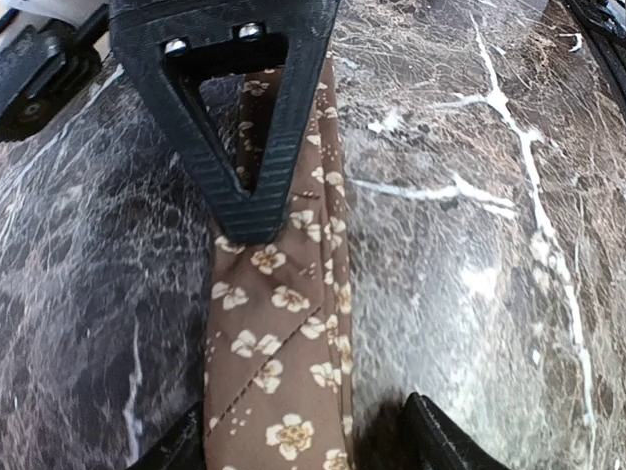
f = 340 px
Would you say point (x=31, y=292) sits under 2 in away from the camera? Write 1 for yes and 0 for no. 0
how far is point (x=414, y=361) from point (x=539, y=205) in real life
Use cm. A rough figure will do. 9
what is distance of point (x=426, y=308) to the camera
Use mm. 111
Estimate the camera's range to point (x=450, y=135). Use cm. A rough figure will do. 14
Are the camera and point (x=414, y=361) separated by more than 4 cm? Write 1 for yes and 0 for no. 1
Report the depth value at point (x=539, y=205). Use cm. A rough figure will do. 13
